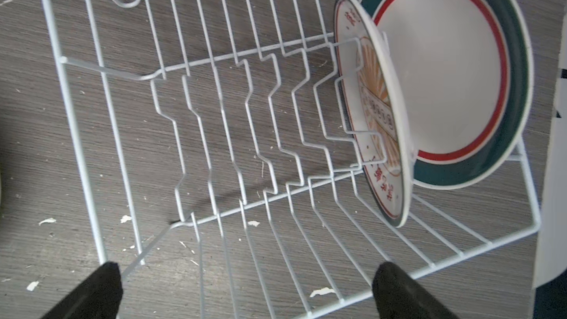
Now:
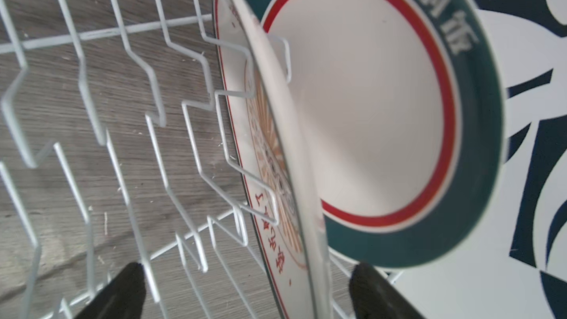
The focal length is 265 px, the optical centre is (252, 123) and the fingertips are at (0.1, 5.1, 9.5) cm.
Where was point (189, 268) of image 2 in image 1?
[318, 212]
